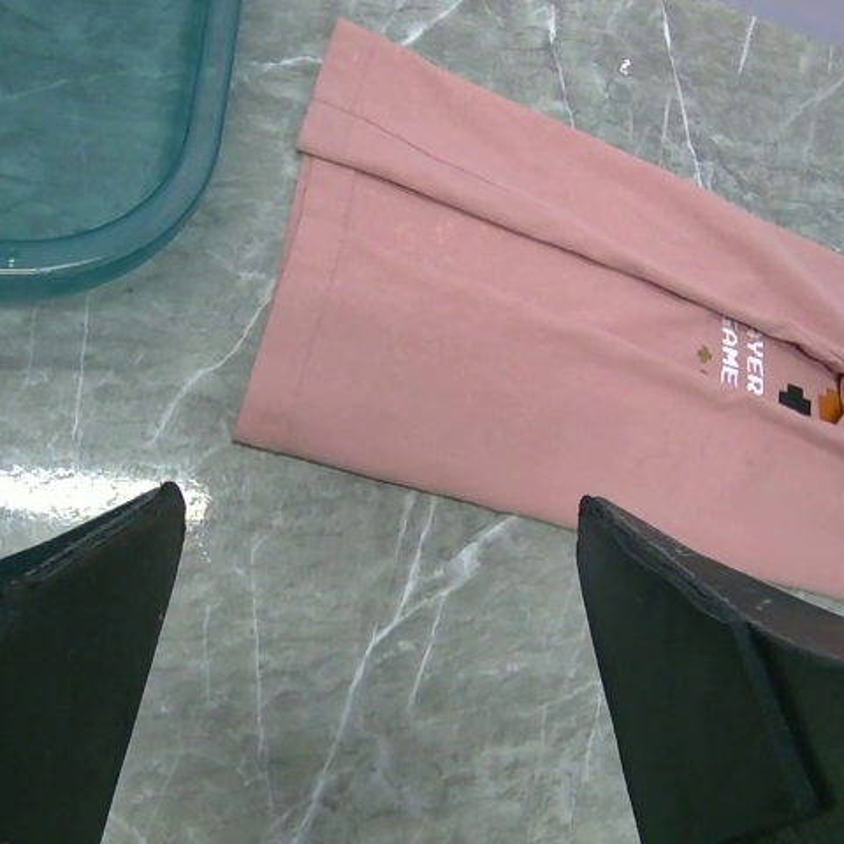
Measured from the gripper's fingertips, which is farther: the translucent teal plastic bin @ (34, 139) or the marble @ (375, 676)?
The translucent teal plastic bin
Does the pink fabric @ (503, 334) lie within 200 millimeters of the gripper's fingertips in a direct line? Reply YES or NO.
NO
